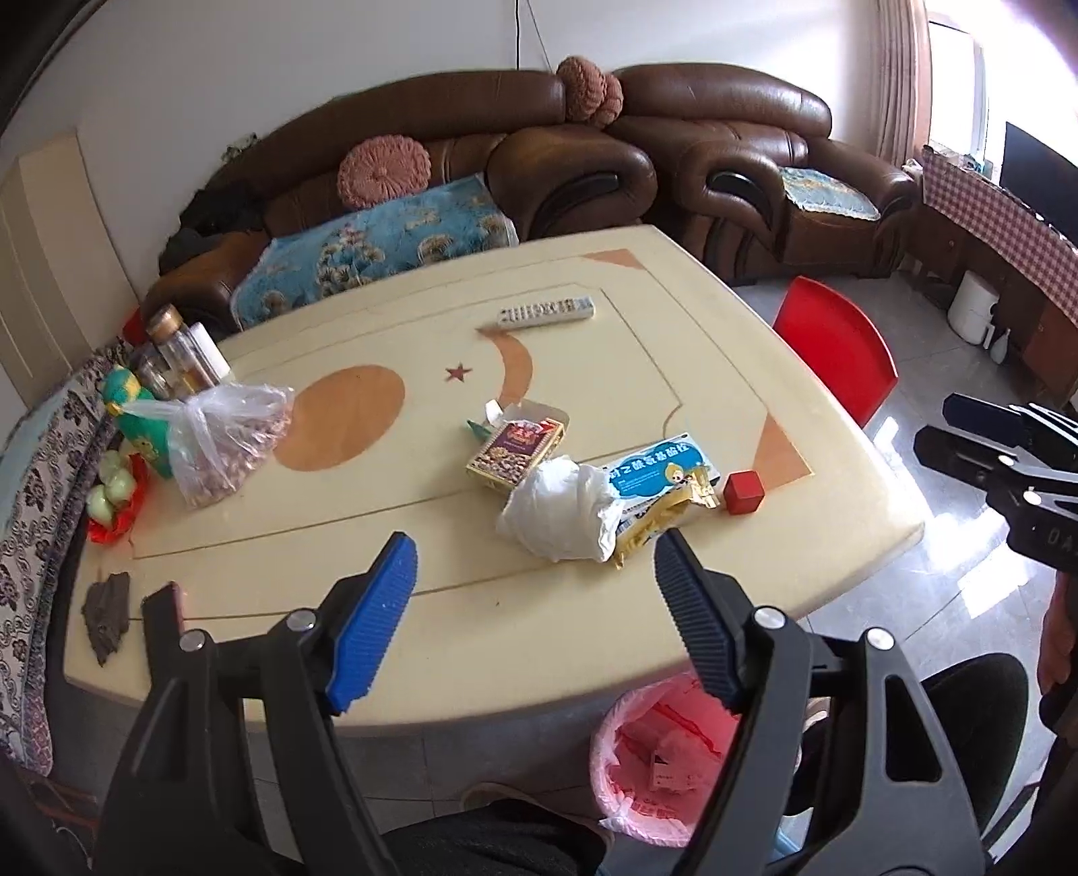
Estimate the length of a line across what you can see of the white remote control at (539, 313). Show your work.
Actual size ≈ 14.2 cm
Opposite edges: (497, 320), (594, 305)
Apparent size = √((594 - 497)² + (320 - 305)²) = 98 px
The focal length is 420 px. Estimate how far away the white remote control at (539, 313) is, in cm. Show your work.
Depth = focal length · actual size / apparent size = 420 · 14.2 / 98 = 60.9 cm
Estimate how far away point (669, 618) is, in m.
0.31
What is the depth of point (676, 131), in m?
1.15
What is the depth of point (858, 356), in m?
0.52
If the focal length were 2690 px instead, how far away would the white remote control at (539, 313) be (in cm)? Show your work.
Depth = focal length · actual size / apparent size = 2690 · 14.2 / 98 = 389.8 cm
